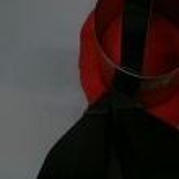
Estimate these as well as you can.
Which lies at a shorter distance from the camera: point x=121, y=166 or point x=74, y=44? Point x=121, y=166.
distance from camera to point x=49, y=156? Round it. Write numbers in words. Three inches.
Next, the distance between point x=49, y=156 and point x=69, y=41. Round it. Write numbers in words. Four inches.
What's farther from the viewpoint: point x=88, y=144 or point x=69, y=41? Point x=69, y=41.
In this picture, how far from the camera is point x=91, y=161? Round it. Write numbers in words. Three inches.
Give the depth of point x=137, y=111 relative to the camera. Round it. Write numbers in words. Four inches.
